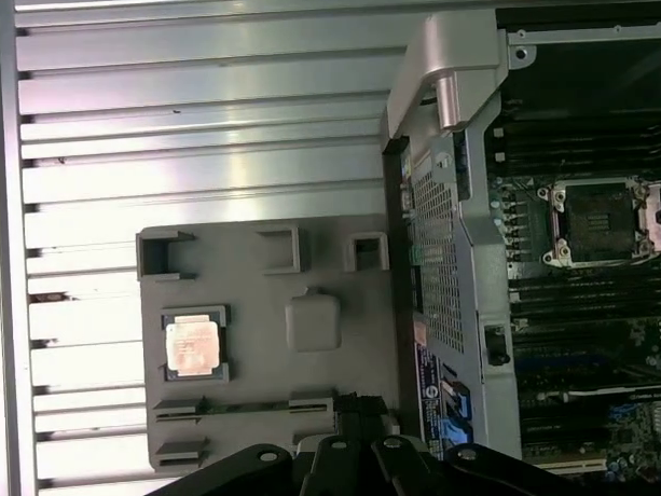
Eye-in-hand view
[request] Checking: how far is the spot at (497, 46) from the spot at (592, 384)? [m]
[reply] 0.234 metres.
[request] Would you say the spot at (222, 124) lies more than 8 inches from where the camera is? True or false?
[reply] True.
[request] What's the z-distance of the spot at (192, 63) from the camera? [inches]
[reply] 15.0 inches.
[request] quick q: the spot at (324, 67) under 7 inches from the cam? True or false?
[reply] False.
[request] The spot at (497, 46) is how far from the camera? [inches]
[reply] 8.4 inches.
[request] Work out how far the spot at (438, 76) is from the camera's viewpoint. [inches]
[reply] 8.6 inches.
